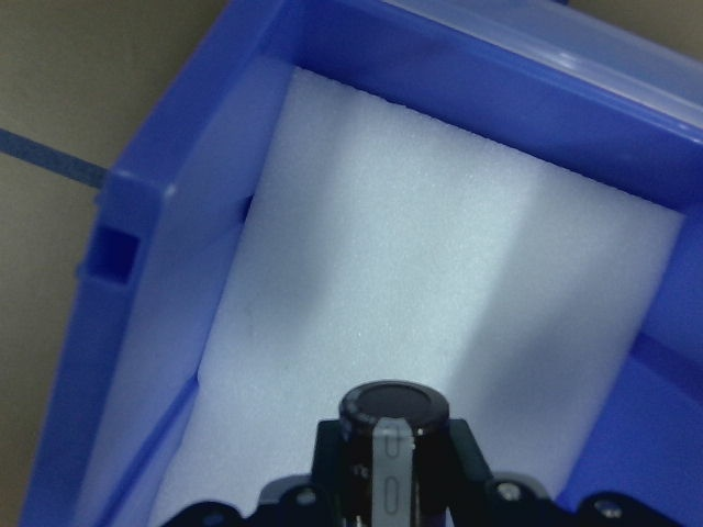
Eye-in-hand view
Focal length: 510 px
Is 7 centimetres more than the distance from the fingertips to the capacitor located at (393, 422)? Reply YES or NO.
YES
